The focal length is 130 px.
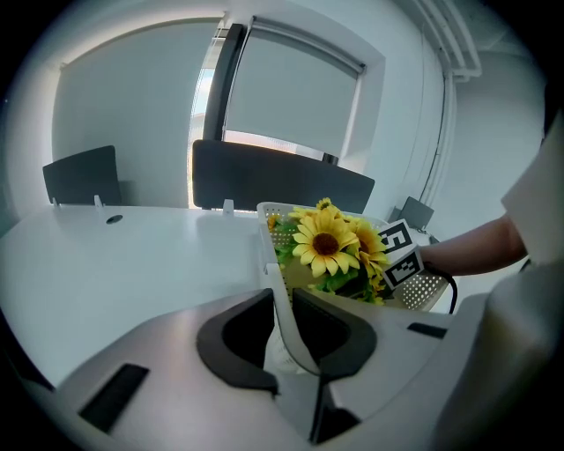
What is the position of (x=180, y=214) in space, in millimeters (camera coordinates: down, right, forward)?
(-37, -360, 407)

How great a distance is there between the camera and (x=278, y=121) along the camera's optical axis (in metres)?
0.565

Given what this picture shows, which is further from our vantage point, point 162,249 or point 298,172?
point 298,172

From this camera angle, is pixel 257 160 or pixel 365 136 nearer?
pixel 257 160

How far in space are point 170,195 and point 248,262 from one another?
0.589m

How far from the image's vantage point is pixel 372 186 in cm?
58.0

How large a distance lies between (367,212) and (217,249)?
0.883m

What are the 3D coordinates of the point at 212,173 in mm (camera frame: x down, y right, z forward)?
(-172, -226, 394)

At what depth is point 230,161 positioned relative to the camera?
1.284ft

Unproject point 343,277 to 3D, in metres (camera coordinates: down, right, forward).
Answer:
(0.064, 0.076, 0.149)

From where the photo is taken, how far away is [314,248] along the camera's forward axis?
0.157 m

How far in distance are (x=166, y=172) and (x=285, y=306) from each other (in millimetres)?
742

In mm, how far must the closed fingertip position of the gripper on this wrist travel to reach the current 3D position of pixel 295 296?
17

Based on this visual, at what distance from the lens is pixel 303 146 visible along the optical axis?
2.452 ft

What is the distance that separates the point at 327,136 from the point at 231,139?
0.540m

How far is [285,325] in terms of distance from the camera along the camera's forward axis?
0.083m

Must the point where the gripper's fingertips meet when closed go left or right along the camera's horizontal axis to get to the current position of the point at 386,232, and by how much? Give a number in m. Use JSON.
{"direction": "right", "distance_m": 0.169}

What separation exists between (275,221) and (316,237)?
9.4 cm

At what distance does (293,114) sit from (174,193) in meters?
0.719

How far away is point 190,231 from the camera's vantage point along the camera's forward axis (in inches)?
13.57

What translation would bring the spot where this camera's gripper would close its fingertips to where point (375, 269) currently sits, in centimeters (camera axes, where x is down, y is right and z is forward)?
(0.7, 12.1, 4.4)

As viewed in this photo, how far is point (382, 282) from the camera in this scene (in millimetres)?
166

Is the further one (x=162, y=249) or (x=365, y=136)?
(x=365, y=136)

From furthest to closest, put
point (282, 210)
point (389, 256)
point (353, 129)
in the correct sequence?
point (353, 129) → point (282, 210) → point (389, 256)

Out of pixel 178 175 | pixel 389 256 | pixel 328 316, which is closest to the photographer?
pixel 328 316

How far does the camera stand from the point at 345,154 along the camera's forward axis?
0.727 metres

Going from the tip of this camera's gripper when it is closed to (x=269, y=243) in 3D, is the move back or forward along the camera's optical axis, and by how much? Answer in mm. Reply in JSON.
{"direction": "forward", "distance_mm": 35}
